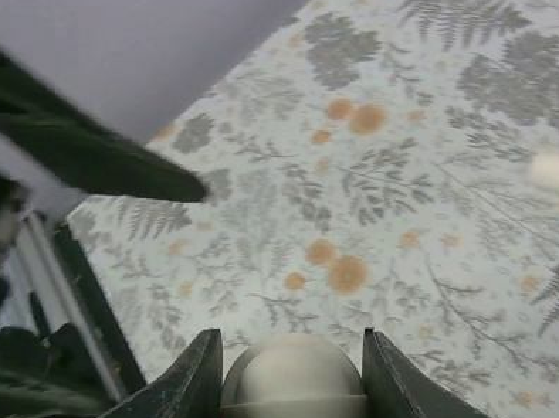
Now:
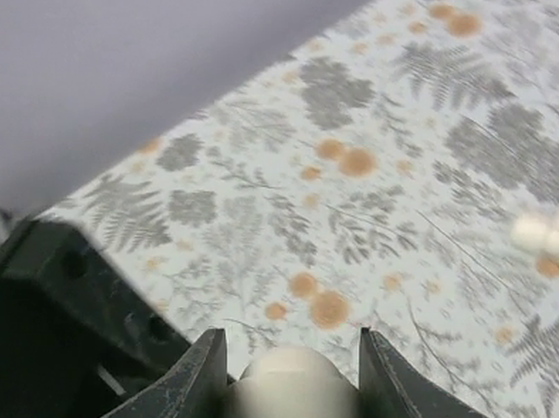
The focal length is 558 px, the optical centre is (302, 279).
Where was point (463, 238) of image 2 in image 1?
[481, 185]
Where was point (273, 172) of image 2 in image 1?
[283, 140]
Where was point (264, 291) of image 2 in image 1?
[282, 262]
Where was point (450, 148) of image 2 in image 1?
[463, 90]
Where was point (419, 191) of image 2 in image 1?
[432, 141]
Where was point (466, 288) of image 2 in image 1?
[486, 237]
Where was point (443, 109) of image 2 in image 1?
[453, 49]
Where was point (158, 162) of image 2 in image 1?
[174, 145]
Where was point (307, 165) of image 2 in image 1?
[316, 128]
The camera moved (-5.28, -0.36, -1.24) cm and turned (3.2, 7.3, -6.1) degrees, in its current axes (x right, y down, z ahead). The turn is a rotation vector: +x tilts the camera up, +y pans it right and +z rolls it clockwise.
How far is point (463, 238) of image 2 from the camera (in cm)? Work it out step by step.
Match in image 1: (481, 185)
Lens distortion: small
Without the rotation = (481, 185) rotated by (-3.2, -7.3, 6.1) degrees = (411, 234)
Parallax in x = 411 - 463 = -52 px
Pixels from centre = 411 - 302 = 109 px
Depth = (focal length * move right - pixels from centre * move ahead) / parallax = (558 * (-5.28) - 109 * (-1.24)) / (-52) = (-2946.24 - (-135.16)) / (-52) = -2811.08 / (-52) = 54.1 cm
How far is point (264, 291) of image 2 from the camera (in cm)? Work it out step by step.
Match in image 1: (282, 262)
Lens distortion: small
Without the rotation = (282, 262) rotated by (-3.2, -7.3, 6.1) degrees = (211, 287)
Parallax in x = 211 - 264 = -53 px
Pixels from centre = 211 - 302 = -91 px
Depth = (focal length * move right - pixels from centre * move ahead) / parallax = (558 * (-5.28) - (-91) * (-1.24)) / (-53) = (-2946.24 - 112.84) / (-53) = -3059.08 / (-53) = 57.7 cm
